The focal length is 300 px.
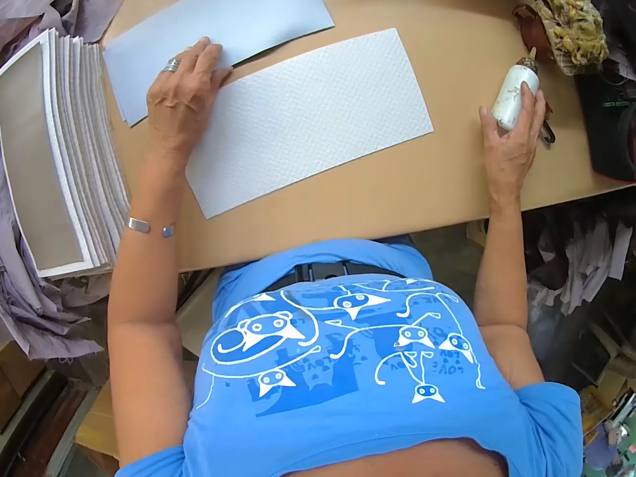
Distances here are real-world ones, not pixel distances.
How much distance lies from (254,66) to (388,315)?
0.28 m

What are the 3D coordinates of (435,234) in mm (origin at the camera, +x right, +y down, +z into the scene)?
(512, -16, 1220)

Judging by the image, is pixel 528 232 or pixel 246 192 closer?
pixel 246 192

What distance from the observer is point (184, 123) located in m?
0.23

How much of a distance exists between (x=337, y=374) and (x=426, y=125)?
27.8 cm

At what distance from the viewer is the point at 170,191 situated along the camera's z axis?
0.25 m

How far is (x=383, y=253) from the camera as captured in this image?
328mm

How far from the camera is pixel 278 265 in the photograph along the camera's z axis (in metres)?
0.31

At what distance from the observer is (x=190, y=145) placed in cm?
25.6

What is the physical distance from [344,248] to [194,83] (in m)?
0.22

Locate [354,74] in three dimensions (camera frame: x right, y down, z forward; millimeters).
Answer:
(41, -177, 283)

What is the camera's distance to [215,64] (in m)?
0.23

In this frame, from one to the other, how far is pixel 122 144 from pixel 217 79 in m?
0.15

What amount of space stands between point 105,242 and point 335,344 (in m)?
0.27

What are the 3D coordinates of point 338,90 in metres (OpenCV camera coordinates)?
(0.023, -0.159, 0.289)

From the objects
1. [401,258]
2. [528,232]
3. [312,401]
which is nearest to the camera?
[312,401]

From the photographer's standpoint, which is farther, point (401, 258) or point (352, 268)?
point (401, 258)

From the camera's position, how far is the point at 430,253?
123.9 centimetres

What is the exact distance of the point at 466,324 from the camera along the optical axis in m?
0.22

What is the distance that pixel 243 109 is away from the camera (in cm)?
28.9

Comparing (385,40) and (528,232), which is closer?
(385,40)

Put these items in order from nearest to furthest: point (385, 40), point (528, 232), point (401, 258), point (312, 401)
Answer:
1. point (312, 401)
2. point (385, 40)
3. point (401, 258)
4. point (528, 232)

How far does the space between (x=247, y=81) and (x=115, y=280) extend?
24.7cm
